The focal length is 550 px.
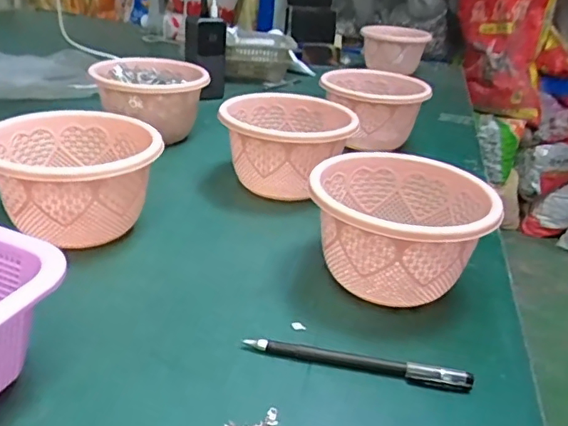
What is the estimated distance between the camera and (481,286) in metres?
0.474

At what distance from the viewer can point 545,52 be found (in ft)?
8.192

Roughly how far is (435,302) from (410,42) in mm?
899

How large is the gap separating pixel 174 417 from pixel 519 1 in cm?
259.9

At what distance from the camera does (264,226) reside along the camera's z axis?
0.540 m

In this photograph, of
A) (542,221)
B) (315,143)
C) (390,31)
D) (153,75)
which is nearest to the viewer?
(315,143)

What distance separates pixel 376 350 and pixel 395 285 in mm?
58

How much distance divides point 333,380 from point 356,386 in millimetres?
16

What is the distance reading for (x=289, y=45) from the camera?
3.428ft

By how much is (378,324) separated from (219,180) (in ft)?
0.951

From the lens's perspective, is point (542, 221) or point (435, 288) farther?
point (542, 221)

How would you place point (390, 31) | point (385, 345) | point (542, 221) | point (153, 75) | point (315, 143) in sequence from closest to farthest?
1. point (385, 345)
2. point (315, 143)
3. point (153, 75)
4. point (390, 31)
5. point (542, 221)

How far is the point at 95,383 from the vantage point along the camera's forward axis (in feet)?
1.127

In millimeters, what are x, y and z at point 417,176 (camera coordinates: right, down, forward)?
(122, -33, 499)

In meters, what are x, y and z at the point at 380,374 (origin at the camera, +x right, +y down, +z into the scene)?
(0.065, 0.108, 0.368)

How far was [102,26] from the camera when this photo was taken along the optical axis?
1321 mm

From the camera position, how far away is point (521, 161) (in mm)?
2206

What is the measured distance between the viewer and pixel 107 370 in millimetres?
354

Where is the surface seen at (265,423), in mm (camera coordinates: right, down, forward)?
(-11, 123, 319)

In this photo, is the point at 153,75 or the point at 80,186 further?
the point at 153,75

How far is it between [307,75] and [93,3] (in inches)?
60.08

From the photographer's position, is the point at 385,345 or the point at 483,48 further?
the point at 483,48

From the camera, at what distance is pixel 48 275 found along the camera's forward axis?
0.981 feet
